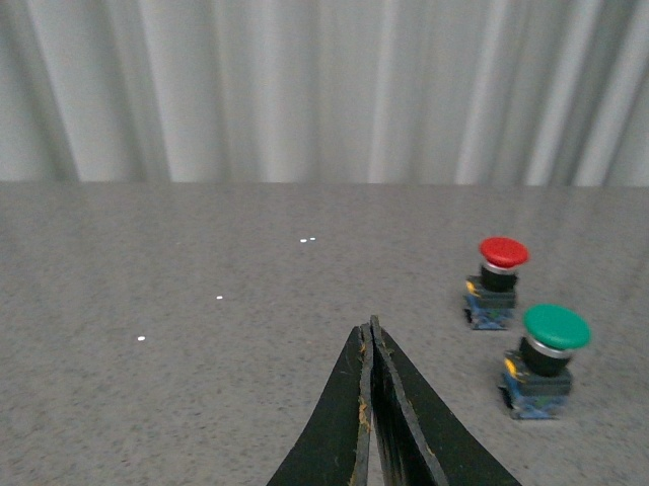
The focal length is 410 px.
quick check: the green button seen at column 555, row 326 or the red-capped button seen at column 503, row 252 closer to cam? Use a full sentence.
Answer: Of the two, the green button seen at column 555, row 326 and the red-capped button seen at column 503, row 252, the one nearest the camera is the green button.
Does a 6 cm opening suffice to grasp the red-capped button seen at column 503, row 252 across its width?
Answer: yes
